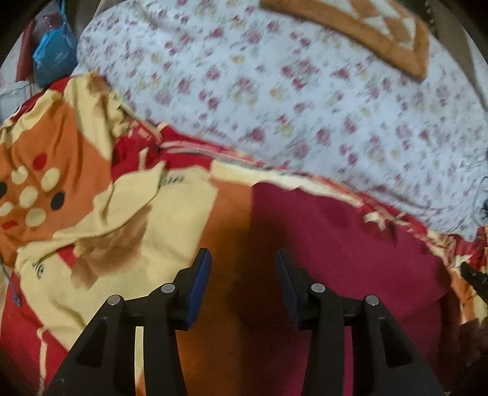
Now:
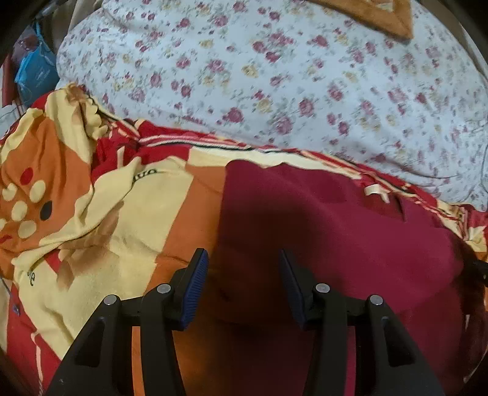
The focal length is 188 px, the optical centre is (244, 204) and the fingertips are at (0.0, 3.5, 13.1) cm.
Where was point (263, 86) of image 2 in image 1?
[287, 111]
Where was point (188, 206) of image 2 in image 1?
[214, 219]
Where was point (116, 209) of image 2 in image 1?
[142, 212]
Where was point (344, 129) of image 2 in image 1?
[353, 159]
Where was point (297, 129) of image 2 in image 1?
[312, 155]
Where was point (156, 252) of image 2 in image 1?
[186, 261]
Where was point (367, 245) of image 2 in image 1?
[364, 264]
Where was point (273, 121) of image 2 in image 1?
[292, 145]
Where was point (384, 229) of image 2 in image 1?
[378, 252]
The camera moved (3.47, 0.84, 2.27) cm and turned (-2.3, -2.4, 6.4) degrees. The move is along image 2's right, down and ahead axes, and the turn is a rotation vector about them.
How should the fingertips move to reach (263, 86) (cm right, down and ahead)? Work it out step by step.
Same point in image 1: (287, 111)
Lens distortion: significant, but it mostly cancels in the depth
Without the rotation = (287, 111) rotated by (2.3, 2.4, -6.4) degrees = (285, 96)
Disparity in x = 285 − 263 = 22 px
Pixels from centre = 285 − 244 = 41 px
Depth = (focal length × move right − pixels from centre × move ahead) / disparity = (188 × 3.47 − 41 × 2.27) / 22 = (652.36 − 93.07) / 22 = 559.29 / 22 = 25.4 cm
Right of the camera ≈ 3.1 cm
Down from the camera ≈ -18.7 cm
Offset = (right, down, depth) − fingertips = (3.1, -18.7, 25.4) − (0.0, 3.5, 13.1) = (3.1, -22.2, 12.3) cm
If I closed now, would that point be between the fingertips? no
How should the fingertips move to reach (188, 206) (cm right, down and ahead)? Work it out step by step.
Same point in image 1: (214, 219)
Lens distortion: small
Without the rotation = (214, 219) rotated by (2.3, 2.4, -6.4) degrees = (224, 214)
Disparity in x = 224 − 188 = 36 px
Pixels from centre = 224 − 244 = -20 px
Depth = (focal length × move right − pixels from centre × move ahead) / disparity = (188 × 3.47 − (-20) × 2.27) / 36 = (652.36 − (-45.4)) / 36 = 697.76 / 36 = 19.4 cm
Right of the camera ≈ -6.0 cm
Down from the camera ≈ 0.3 cm
Offset = (right, down, depth) − fingertips = (-6.0, 0.3, 19.4) − (0.0, 3.5, 13.1) = (-6.0, -3.2, 6.3) cm
If I closed now, would that point be between the fingertips? no
